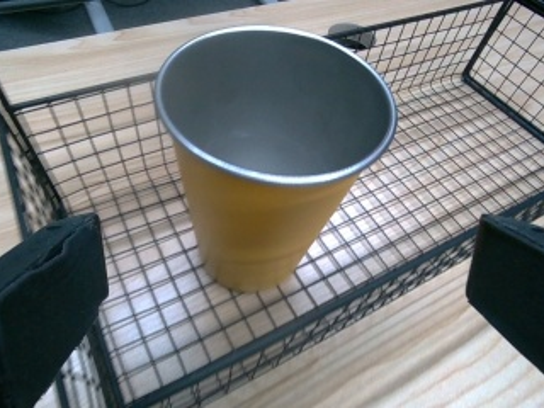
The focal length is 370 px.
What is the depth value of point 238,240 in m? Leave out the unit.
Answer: 0.145
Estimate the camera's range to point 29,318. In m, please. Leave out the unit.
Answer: 0.059
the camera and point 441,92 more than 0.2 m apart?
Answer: Yes
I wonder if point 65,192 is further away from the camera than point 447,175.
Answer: No
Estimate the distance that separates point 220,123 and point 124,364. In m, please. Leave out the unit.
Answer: 0.126
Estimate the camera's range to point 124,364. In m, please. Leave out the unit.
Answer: 0.174
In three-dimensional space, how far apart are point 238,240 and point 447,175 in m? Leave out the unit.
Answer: 0.197
